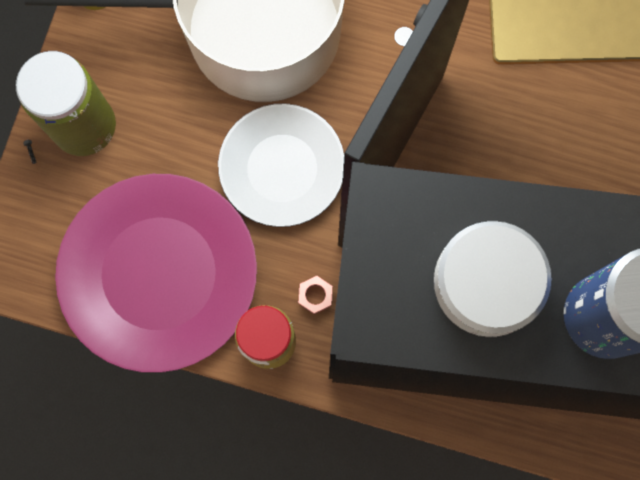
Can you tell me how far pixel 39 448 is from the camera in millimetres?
1844

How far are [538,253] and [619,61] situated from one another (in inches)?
23.07

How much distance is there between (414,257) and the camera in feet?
2.48

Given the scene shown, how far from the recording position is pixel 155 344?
3.738 feet

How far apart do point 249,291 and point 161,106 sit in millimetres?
265

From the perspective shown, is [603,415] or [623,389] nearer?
[623,389]

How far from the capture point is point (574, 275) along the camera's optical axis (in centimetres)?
75.1

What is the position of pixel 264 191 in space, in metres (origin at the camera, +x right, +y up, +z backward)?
(-0.068, 0.060, -1.180)

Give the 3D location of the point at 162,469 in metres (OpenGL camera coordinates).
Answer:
(-0.301, -0.439, -1.835)

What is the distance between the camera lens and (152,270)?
1.16 m

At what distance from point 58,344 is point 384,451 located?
0.67 metres

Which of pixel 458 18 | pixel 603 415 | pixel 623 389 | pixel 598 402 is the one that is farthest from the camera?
pixel 603 415

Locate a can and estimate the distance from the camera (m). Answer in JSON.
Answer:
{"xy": [492, 279], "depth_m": 0.716}

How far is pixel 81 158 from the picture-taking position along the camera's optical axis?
1194 mm

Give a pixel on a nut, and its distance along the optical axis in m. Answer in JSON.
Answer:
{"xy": [314, 283], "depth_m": 1.142}

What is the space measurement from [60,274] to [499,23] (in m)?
0.63

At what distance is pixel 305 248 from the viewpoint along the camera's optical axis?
1171mm

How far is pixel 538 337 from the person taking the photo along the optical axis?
742 mm

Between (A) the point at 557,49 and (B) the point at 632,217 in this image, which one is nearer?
(B) the point at 632,217
